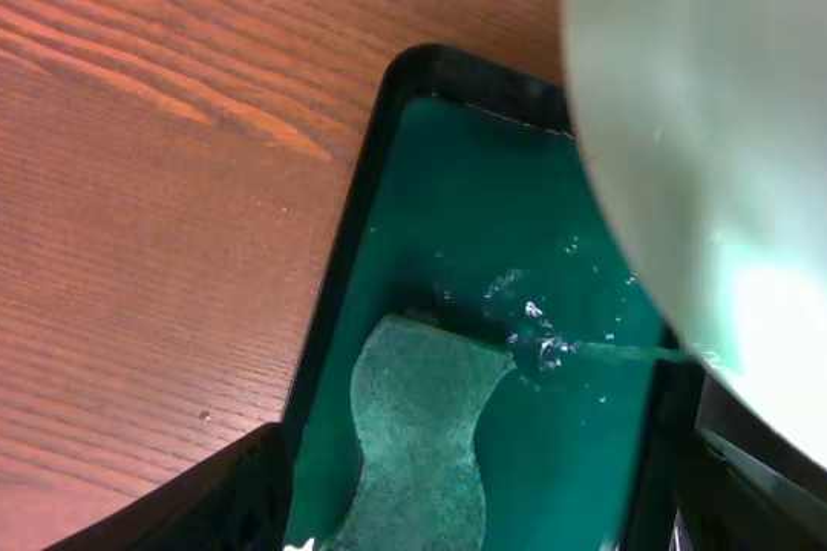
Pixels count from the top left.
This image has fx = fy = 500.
Query: Locate a dark green tray with one point.
Result: (342, 291)
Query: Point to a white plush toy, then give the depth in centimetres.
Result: I don't see any white plush toy in this image.
Query: Find a green sponge and give the pixel.
Result: (428, 429)
